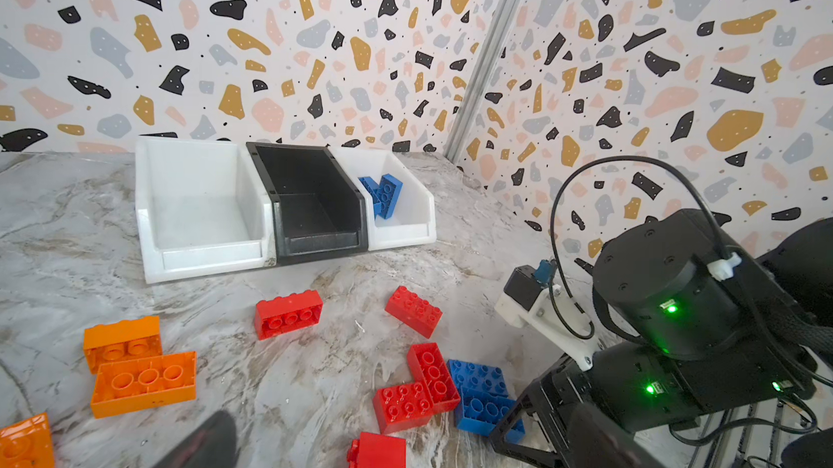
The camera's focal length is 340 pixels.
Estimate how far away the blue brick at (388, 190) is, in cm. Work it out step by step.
True size: about 6.6 cm
Edges: (380, 215), (393, 176)
Apparent size = sqrt((393 - 380)^2 + (215 - 176)^2) = 41 px
Distance from the camera = focal length * true size / apparent size = 340 * 6.6 / 41 = 54.7 cm
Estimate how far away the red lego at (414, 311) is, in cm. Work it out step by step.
True size: about 6.2 cm
Edges: (392, 296), (436, 326)
Apparent size = sqrt((436 - 392)^2 + (326 - 296)^2) = 53 px
Distance from the camera = focal length * true size / apparent size = 340 * 6.2 / 53 = 39.8 cm
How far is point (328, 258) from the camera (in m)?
0.458
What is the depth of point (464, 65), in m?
0.814
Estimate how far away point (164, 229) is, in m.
0.405
